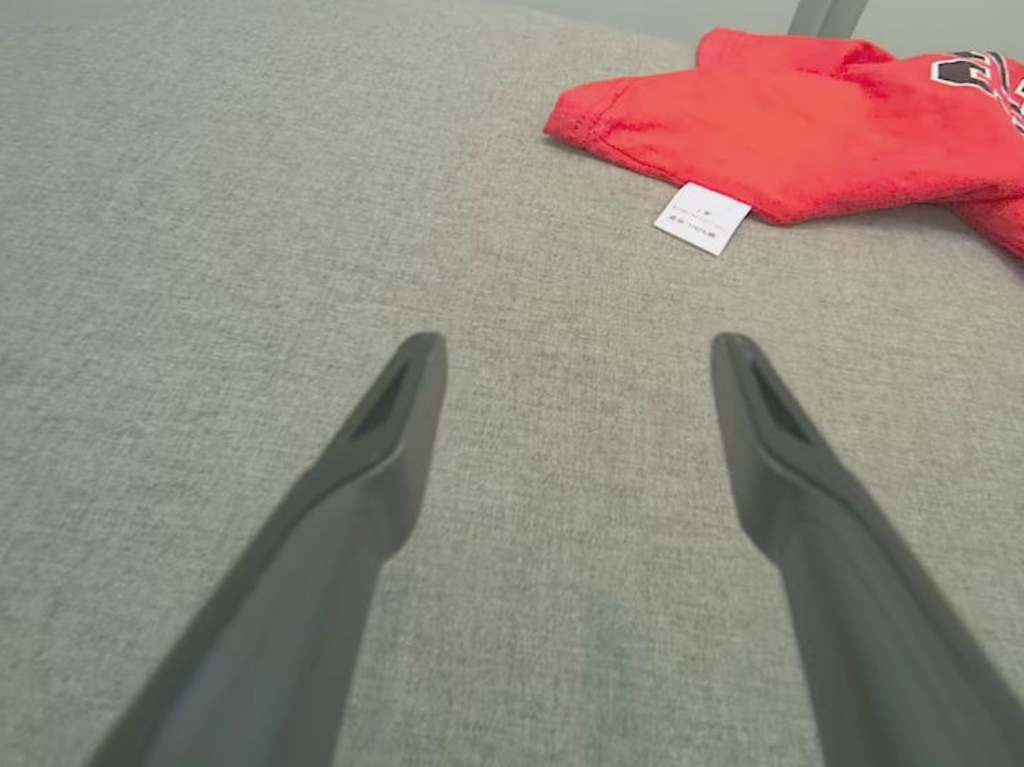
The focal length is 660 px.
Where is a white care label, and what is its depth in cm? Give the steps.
Position in the image: (701, 218)
Edge pixels: (670, 200), (734, 231)
Size in pixels = sqrt((734 - 670)**2 + (231 - 200)**2) = 71 px
Real size ~ 2.6 cm
Distance from the camera = focal length * real size / size in pixels = 660 * 2.6 / 71 = 24.2 cm
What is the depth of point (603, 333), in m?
0.199
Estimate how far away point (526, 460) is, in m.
0.167
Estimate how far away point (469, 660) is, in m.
0.136
